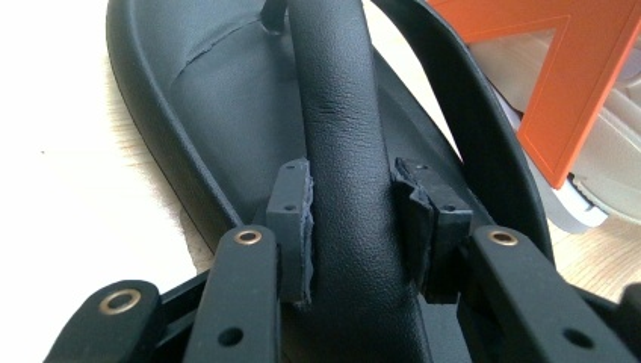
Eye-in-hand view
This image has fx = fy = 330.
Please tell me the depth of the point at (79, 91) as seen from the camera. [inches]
~4.6 in.

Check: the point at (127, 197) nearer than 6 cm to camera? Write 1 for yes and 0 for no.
0

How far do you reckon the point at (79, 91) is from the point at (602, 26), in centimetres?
~22.1 cm.

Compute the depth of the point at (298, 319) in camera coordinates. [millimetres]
~86 mm.

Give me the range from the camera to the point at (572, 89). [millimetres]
~163 mm.

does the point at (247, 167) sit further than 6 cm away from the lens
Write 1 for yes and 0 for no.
1

